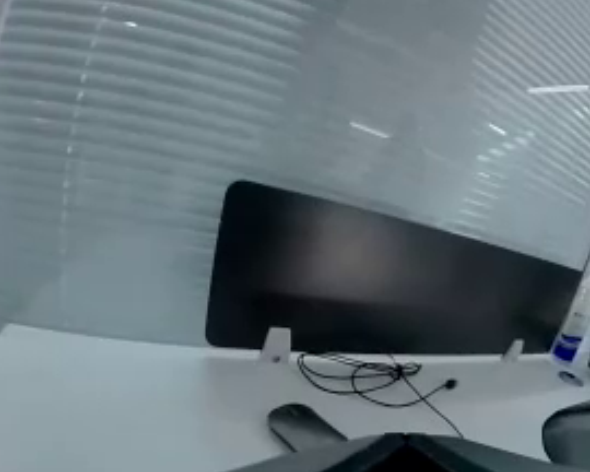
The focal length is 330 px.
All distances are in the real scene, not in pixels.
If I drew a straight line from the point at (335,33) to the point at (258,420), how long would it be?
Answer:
512 millimetres
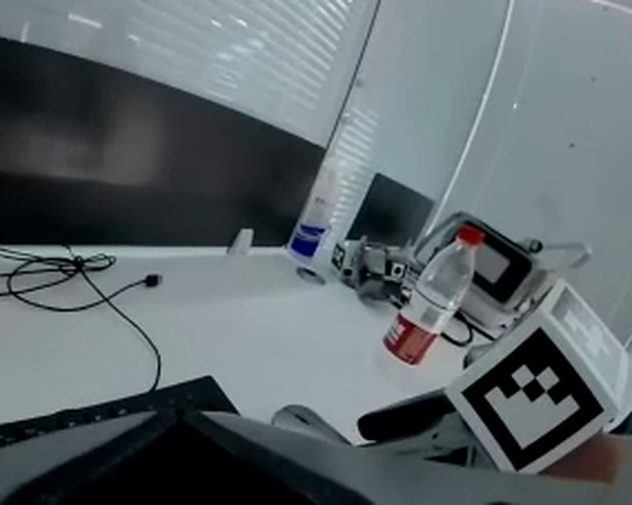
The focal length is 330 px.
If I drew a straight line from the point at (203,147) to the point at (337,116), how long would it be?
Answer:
402 millimetres
